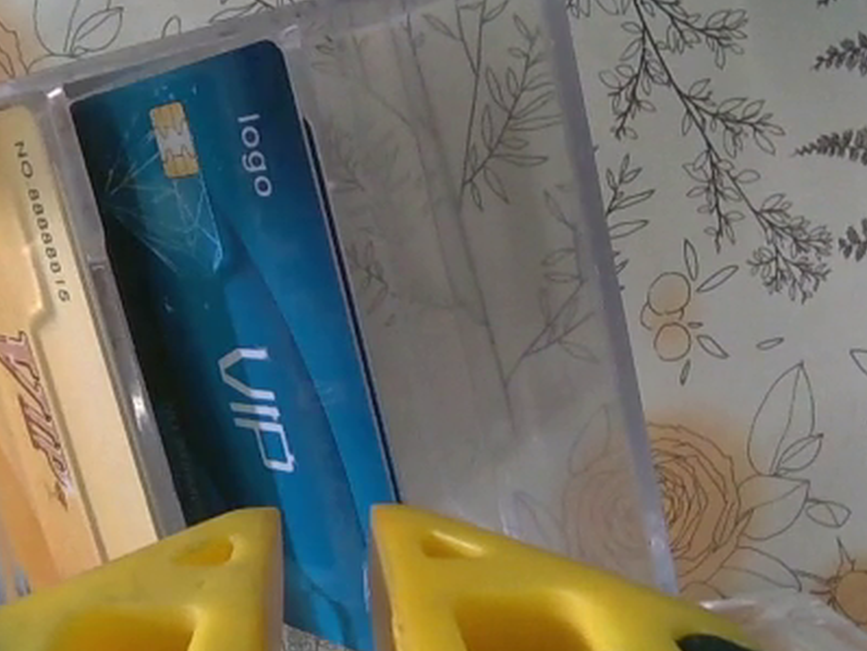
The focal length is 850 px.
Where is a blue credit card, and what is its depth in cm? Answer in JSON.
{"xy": [197, 151], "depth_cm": 12.5}
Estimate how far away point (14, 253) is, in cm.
13.3
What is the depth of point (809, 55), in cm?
17.3
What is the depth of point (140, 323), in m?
0.147
